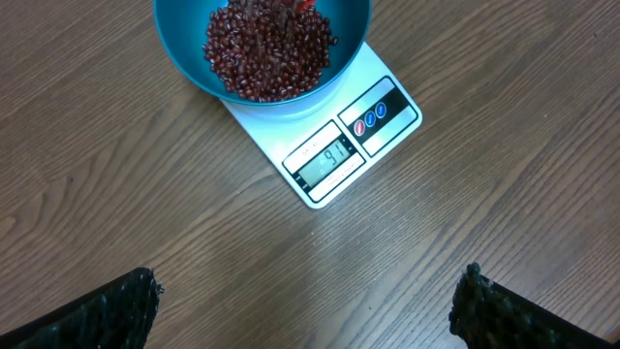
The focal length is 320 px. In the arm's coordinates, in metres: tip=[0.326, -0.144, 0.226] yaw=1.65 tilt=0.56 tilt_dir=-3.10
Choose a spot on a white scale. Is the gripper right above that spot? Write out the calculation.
White scale: pixel (338, 145)
Spot straight below the gripper: (304, 231)
Gap right in the image: about 0.033 m
Gap up in the image: about 0.087 m
Image right, in the arm's axes = (cos(yaw), sin(yaw)) = (cos(1.65), sin(1.65)) = (-0.079, 0.997)
Image up, in the arm's axes = (-sin(yaw), cos(yaw)) = (-0.997, -0.079)
Move = gap right * image right + gap up * image up = 0.033 * (-0.079, 0.997) + 0.087 * (-0.997, -0.079) = (-0.089, 0.026) m
Target = tip + move = (0.326, -0.144) + (-0.089, 0.026) = (0.237, -0.118) m
Length of the move = sqrt((-0.089)^2 + 0.026^2) = 0.093 m
Lined up (within 0.02 m)? 0.093 >= 0.02, so no
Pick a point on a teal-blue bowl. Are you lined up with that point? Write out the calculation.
Teal-blue bowl: pixel (184, 39)
Spot straight below the gripper: (304, 231)
Gap right in the image: about -0.104 m
Gap up in the image: about 0.166 m
Image right, in the arm's axes = (cos(yaw), sin(yaw)) = (cos(1.65), sin(1.65)) = (-0.079, 0.997)
Image up, in the arm's axes = (-sin(yaw), cos(yaw)) = (-0.997, -0.079)
Move = gap right * image right + gap up * image up = -0.104 * (-0.079, 0.997) + 0.166 * (-0.997, -0.079) = (-0.157, -0.117) m
Target = tip + move = (0.326, -0.144) + (-0.157, -0.117) = (0.169, -0.261) m
Length of the move = sqrt((-0.157)^2 + (-0.117)^2) = 0.196 m
Lined up (within 0.02 m)? 0.196 >= 0.02, so no
